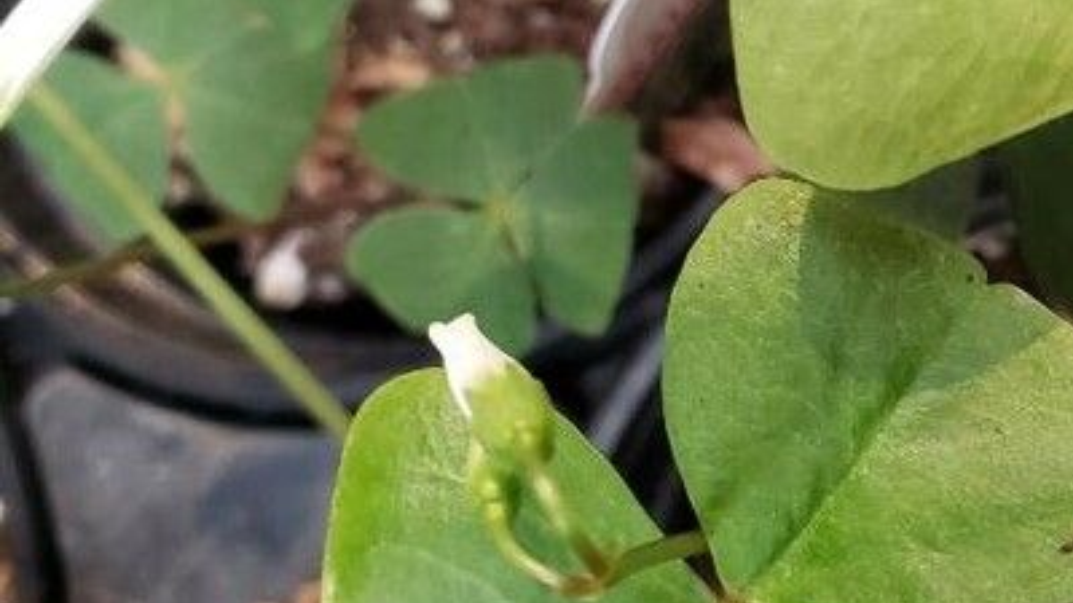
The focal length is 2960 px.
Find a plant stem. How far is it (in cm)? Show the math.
Pixel: (194, 266)
Endpoints: (33, 89), (344, 432)
Size in the image = sqrt((344 - 33)**2 + (432 - 89)**2) = 463 px
Real size ~ 3.0 cm
Distance = focal length * real size / size in the image = 2960 * 3.0 / 463 = 19.2 cm
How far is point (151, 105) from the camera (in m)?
0.245
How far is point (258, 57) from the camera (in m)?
0.239
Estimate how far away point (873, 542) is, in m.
0.163
